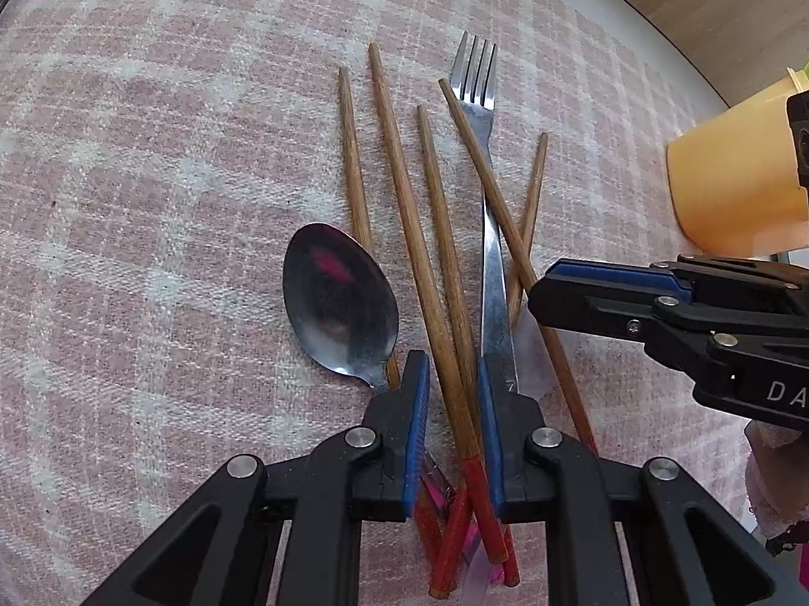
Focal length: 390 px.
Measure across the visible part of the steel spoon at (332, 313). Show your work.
Physical span ≈ 3.4 cm
Edges: (294, 329), (391, 289)
Apparent span = √((391 − 294)² + (329 − 289)²) = 105 px
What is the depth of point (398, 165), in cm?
14.5
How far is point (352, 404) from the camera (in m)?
0.124
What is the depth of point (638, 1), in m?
0.347
